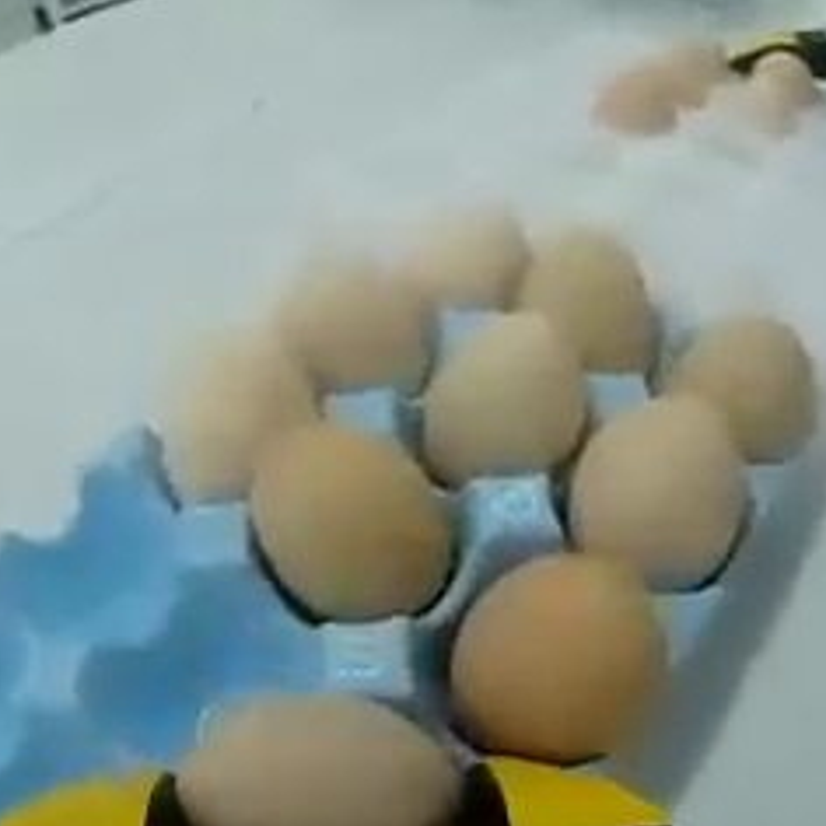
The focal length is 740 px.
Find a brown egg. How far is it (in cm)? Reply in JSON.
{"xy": [355, 533], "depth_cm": 15.4}
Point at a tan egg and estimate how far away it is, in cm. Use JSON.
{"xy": [323, 799], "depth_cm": 9.8}
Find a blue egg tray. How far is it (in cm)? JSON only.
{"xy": [89, 649], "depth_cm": 15.2}
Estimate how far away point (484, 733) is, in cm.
12.6
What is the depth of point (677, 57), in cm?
35.3
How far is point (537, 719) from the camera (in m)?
0.117
